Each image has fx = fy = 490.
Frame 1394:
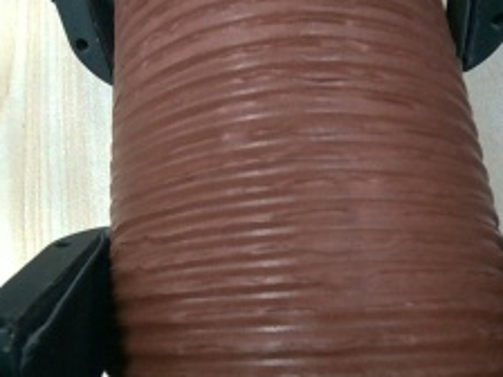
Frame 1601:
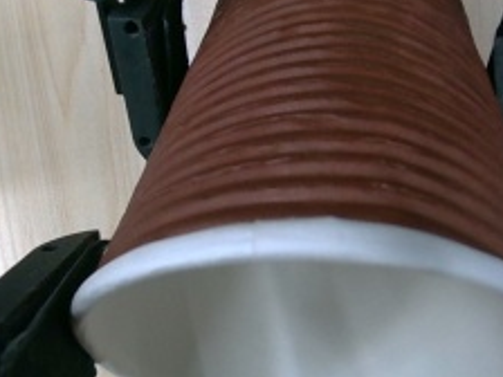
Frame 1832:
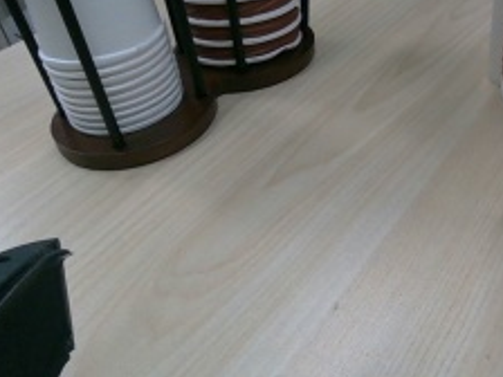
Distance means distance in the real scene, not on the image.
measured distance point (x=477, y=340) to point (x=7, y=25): 65.6 in
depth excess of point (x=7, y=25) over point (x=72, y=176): 48.4 in
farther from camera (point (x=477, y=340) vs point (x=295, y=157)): point (x=295, y=157)
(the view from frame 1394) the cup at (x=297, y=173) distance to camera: 2.6 in
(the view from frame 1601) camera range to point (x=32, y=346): 2.5 in
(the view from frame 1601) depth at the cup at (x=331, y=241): 1.8 in
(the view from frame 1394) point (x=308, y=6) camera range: 2.8 in
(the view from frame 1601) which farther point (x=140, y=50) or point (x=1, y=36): point (x=1, y=36)
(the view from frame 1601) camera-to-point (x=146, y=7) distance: 3.9 in
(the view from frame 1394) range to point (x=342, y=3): 2.8 in
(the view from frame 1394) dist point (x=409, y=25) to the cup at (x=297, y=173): 1.2 in
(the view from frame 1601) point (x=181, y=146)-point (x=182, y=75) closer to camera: point (x=181, y=146)
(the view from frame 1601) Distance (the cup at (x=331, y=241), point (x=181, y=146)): 1.2 in
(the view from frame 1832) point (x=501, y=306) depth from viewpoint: 7.3 in
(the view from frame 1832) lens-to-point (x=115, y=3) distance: 10.1 in
